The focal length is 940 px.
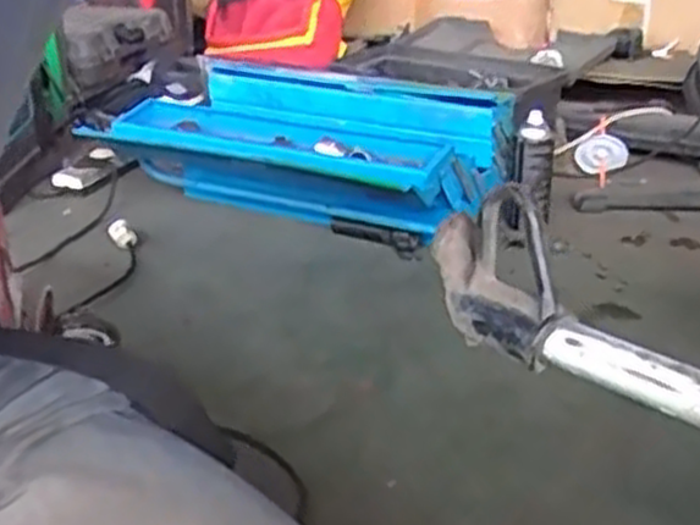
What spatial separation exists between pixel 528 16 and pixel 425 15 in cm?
24.3

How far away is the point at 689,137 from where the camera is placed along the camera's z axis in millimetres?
1749

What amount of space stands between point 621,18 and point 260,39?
83.9 cm

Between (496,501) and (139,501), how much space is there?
1.799ft

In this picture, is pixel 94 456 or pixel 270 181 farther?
pixel 270 181

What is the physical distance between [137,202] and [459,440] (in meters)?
0.81

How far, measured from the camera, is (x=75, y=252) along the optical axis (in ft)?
4.71

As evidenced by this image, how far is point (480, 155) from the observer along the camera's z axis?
1.44 metres

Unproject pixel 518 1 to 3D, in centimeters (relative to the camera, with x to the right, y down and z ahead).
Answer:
(39.8, -61.7, 224.4)

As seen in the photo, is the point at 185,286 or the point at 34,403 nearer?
the point at 34,403

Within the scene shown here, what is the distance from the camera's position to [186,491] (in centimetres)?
43.2

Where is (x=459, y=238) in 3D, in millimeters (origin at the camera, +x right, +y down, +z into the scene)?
(48, -10, 416)

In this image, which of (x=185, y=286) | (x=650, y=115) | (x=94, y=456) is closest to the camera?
(x=94, y=456)

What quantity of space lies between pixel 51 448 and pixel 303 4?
180.4cm

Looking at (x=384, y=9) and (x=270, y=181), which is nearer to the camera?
(x=270, y=181)

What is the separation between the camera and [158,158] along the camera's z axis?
4.898 ft

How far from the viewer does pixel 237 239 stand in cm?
151.6

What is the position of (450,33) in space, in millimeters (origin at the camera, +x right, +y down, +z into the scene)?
(240, -549, 2268)

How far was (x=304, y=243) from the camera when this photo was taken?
1.48m

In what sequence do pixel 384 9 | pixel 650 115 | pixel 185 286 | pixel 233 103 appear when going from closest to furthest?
pixel 185 286
pixel 233 103
pixel 650 115
pixel 384 9

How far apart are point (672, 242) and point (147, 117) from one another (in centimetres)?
85.9

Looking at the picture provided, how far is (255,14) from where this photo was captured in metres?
2.15

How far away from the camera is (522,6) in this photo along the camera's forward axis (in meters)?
2.25
